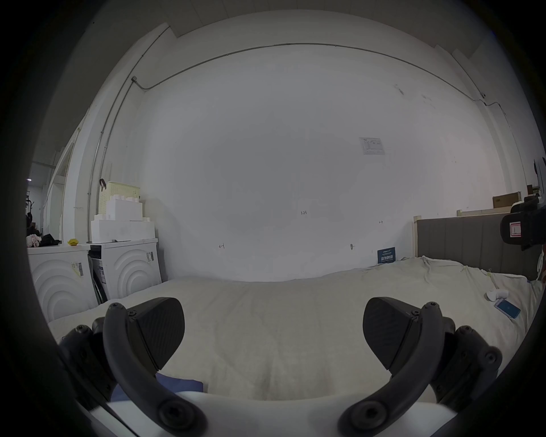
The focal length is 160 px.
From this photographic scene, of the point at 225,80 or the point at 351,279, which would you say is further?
the point at 225,80

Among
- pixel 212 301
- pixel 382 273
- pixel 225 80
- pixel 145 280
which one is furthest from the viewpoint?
pixel 225 80

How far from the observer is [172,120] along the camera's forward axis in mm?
1335

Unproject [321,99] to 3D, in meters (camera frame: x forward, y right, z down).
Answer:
(1.174, 0.440, -1.098)

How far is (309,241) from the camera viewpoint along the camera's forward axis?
1.137m

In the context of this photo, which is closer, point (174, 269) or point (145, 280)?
point (145, 280)

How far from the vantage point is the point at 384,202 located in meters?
1.090

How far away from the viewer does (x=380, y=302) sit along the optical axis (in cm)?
7.1

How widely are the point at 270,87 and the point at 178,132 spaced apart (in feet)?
3.361

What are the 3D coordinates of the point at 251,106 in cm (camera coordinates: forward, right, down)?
(123.8, -19.9, -103.0)

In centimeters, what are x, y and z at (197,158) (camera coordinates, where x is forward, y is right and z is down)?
(126.8, -67.9, -54.3)

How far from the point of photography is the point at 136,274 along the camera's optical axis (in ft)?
2.812

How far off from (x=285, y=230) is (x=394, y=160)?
1138 millimetres

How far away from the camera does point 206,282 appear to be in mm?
1050

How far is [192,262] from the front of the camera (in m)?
1.226

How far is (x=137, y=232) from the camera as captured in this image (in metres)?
0.980

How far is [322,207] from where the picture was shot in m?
1.141

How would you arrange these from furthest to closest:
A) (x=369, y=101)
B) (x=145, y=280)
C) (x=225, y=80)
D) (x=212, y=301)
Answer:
(x=225, y=80) > (x=369, y=101) > (x=145, y=280) > (x=212, y=301)

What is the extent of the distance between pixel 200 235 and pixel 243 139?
0.875 m

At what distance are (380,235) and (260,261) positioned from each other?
959 millimetres

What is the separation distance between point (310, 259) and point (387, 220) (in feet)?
2.294

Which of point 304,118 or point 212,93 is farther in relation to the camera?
point 212,93

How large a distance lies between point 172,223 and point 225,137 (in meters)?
0.893
